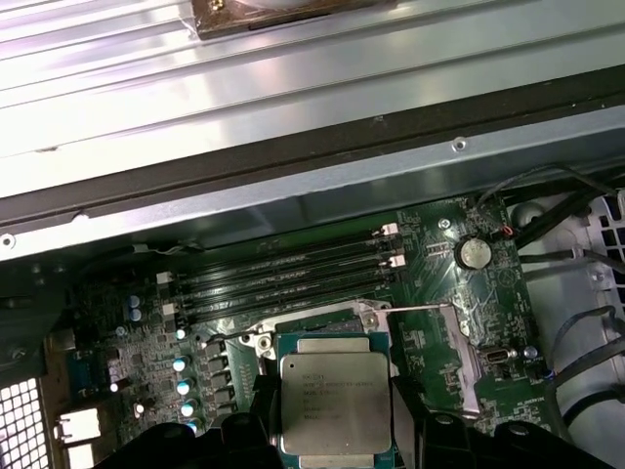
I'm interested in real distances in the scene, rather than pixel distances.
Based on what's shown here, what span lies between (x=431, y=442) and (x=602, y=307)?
0.239 m

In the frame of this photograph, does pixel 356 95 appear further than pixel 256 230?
Yes

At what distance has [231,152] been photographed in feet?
0.375

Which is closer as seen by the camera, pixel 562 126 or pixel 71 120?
pixel 562 126

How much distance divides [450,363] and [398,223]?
98 mm

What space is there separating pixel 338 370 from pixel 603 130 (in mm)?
118

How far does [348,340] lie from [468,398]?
90 mm

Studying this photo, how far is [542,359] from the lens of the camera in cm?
25.0

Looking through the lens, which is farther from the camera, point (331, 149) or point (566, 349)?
point (566, 349)

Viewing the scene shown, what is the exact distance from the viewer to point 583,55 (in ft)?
0.936

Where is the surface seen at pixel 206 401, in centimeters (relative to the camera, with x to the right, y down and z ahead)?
(-7.0, 10.6, 25.2)

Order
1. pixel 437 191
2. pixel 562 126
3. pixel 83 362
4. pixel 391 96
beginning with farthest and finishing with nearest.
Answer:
pixel 391 96
pixel 83 362
pixel 437 191
pixel 562 126

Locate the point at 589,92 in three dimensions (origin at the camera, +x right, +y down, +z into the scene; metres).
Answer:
(0.081, -0.043, 0.112)

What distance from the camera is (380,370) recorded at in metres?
0.148

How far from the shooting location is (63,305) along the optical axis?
0.712 ft

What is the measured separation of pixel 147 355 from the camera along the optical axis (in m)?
0.257

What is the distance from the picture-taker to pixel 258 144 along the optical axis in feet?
0.375

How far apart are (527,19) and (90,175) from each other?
0.352 metres

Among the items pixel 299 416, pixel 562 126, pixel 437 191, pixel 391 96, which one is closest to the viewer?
pixel 562 126

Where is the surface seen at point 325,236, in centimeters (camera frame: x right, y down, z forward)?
(0.9, -0.2, 26.0)

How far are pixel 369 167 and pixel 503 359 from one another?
19.1 centimetres

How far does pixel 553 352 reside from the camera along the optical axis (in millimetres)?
263

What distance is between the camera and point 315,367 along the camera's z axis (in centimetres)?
14.9
